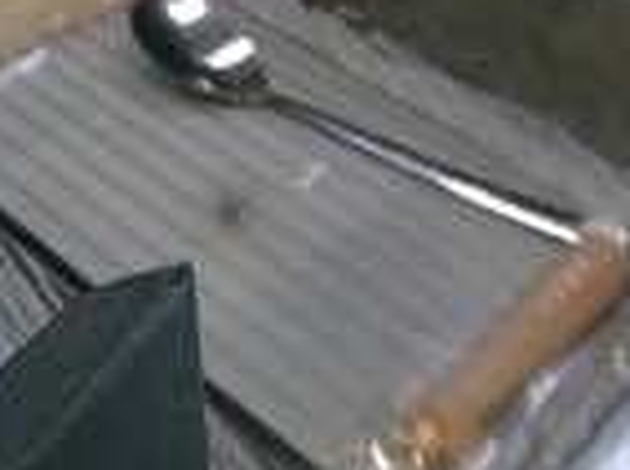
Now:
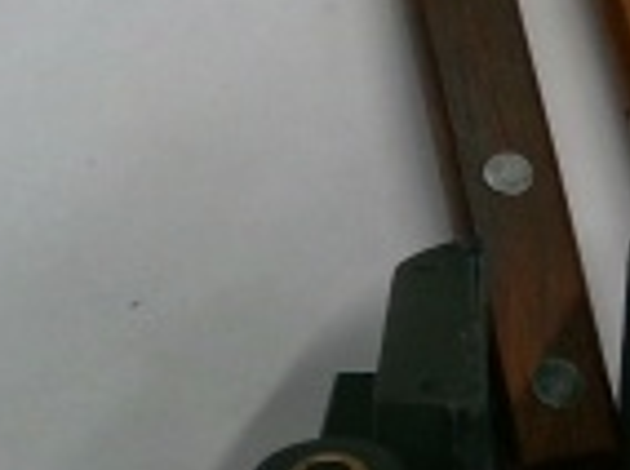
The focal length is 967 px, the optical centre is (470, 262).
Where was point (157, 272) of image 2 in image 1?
out of view
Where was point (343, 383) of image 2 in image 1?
on the gripper
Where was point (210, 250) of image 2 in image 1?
out of view
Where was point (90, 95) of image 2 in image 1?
out of view
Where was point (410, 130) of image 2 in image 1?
out of view
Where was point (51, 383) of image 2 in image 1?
out of view
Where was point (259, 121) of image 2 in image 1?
out of view
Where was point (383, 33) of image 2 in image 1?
out of view
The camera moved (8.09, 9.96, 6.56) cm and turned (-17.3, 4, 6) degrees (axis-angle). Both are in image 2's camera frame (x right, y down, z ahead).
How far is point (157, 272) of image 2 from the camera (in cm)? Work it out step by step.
Match in image 1: out of view, so can't triangulate
Estimated depth ~ 11.8 cm
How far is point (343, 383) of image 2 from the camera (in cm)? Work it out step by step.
Match in image 1: it moves with the camera, so can't triangulate
Estimated depth ~ 8.6 cm
